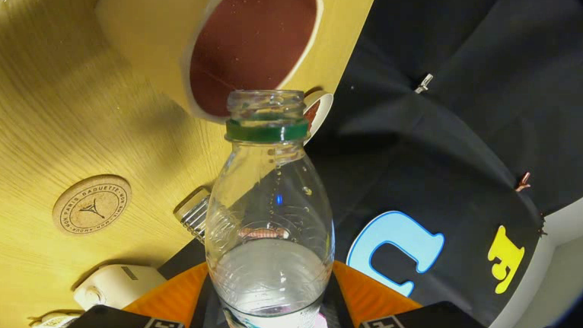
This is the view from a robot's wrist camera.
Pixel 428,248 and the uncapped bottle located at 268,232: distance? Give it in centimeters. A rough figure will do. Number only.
78

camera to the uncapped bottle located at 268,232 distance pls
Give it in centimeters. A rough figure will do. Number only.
9

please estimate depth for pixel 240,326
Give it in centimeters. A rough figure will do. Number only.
11

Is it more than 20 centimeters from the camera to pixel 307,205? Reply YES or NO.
NO

